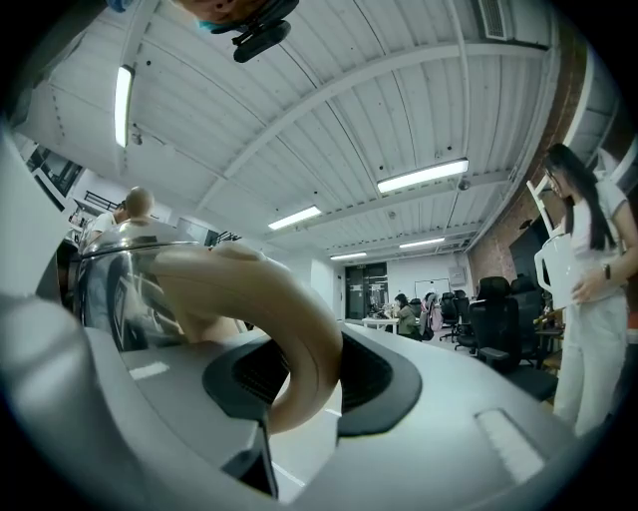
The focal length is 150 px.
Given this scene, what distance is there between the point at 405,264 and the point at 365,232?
6.488ft

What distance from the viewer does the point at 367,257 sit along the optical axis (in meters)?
4.976

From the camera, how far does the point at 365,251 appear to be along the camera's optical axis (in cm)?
467.4

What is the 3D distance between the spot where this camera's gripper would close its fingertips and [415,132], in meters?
2.235

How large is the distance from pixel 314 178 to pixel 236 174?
126.6 cm

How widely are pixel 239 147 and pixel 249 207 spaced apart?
1.498 meters

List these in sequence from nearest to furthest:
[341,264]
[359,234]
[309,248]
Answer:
[359,234] → [309,248] → [341,264]

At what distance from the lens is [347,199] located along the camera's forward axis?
2.704m

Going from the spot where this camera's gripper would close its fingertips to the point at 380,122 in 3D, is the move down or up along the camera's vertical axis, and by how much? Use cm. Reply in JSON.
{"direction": "up", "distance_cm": 149.4}

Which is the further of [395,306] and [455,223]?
[455,223]

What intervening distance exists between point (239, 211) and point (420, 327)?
4.308 metres

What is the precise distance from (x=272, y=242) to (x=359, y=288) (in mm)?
3219

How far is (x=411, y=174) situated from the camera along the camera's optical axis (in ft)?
5.037

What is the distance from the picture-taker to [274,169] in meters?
2.073

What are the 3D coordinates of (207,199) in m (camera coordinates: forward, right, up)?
(2.408, -2.050, 0.984)

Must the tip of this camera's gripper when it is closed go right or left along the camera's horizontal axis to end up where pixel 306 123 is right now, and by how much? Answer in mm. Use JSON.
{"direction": "left", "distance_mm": 113}

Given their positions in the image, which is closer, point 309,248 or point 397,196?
point 397,196

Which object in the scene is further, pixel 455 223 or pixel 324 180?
pixel 455 223

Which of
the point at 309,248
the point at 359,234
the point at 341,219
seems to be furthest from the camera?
the point at 309,248

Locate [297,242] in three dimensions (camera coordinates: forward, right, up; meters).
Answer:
(4.858, -0.634, 0.309)

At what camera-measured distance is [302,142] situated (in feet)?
5.429

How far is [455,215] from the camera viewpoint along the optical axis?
2.769 m

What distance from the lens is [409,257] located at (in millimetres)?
4580

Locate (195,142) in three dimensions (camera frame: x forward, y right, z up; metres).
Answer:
(1.469, -1.659, 1.497)

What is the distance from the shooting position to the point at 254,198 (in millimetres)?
2681

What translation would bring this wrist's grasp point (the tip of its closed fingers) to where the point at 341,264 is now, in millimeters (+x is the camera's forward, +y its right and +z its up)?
(5573, 924, -454)

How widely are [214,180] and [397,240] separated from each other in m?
4.591
